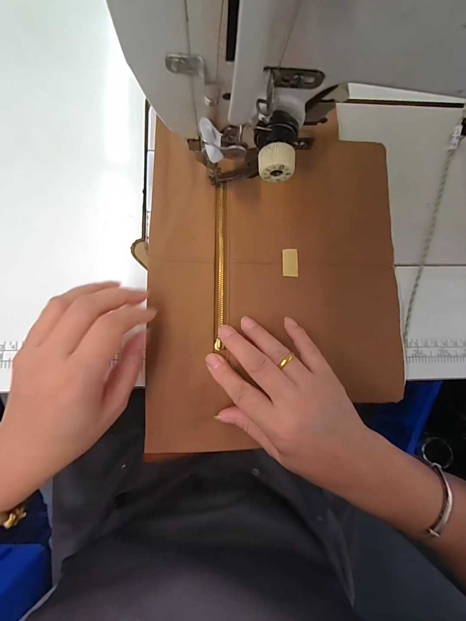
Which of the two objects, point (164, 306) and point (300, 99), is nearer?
point (300, 99)

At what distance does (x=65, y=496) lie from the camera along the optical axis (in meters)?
0.366

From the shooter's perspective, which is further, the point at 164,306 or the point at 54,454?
the point at 164,306

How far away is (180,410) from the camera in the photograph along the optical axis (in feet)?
0.878

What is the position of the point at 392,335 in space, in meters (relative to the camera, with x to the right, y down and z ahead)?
(0.152, 0.024, 0.277)

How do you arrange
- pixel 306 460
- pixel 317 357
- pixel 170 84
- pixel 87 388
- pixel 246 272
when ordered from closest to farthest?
pixel 170 84, pixel 87 388, pixel 306 460, pixel 317 357, pixel 246 272

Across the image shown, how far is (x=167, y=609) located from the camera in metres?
0.191

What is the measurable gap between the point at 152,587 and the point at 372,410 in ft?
2.451

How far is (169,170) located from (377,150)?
0.216 metres

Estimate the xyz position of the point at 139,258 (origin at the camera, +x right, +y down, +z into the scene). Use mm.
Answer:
(-90, -50, 279)

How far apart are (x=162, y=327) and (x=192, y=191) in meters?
0.137

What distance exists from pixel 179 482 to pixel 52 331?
270mm

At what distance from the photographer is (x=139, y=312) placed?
21.3cm

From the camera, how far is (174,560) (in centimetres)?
22.1

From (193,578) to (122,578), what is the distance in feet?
0.168

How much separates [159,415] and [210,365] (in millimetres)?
65

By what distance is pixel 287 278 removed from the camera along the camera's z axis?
27.6 centimetres

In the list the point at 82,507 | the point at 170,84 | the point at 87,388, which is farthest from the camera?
the point at 82,507

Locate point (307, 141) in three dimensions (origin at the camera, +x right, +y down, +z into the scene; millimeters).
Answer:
(65, -148, 254)

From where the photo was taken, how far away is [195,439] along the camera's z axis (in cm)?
27.5

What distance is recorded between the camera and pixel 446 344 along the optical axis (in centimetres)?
28.3

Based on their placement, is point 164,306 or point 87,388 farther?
point 164,306

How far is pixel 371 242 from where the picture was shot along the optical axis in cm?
28.6
